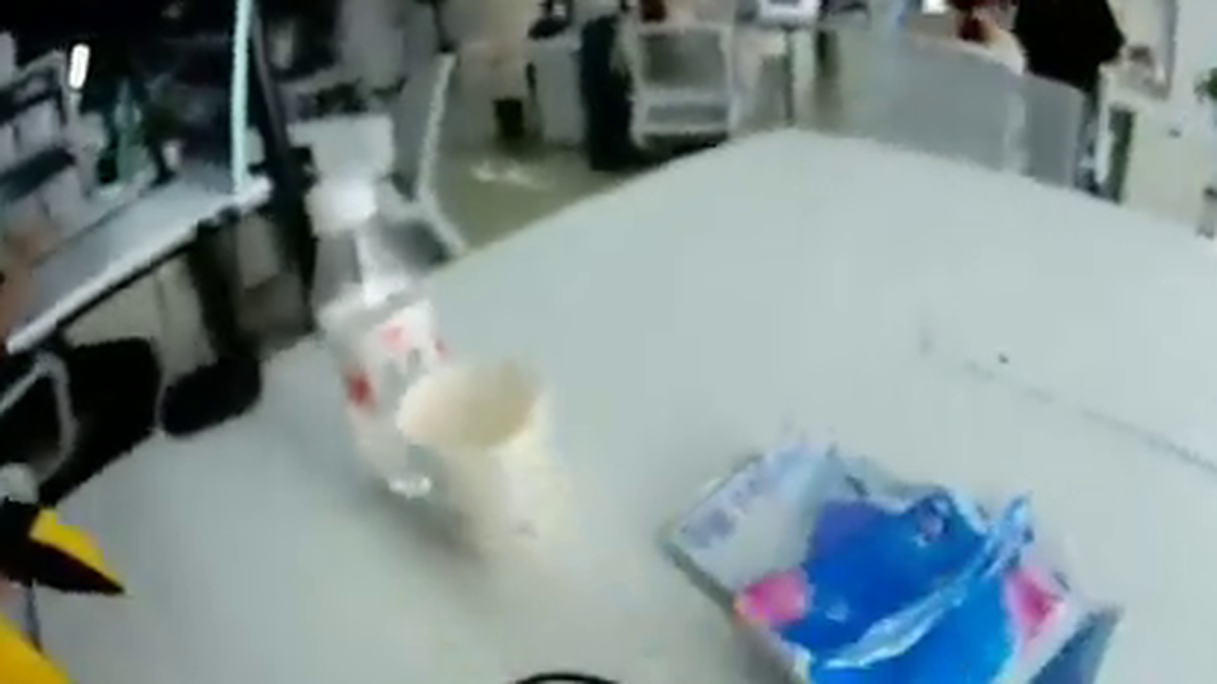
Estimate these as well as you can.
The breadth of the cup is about 56 millimeters.
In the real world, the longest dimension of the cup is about 96 millimeters.
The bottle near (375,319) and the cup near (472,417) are 67 millimeters apart.
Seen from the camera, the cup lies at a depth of 301 millimeters.
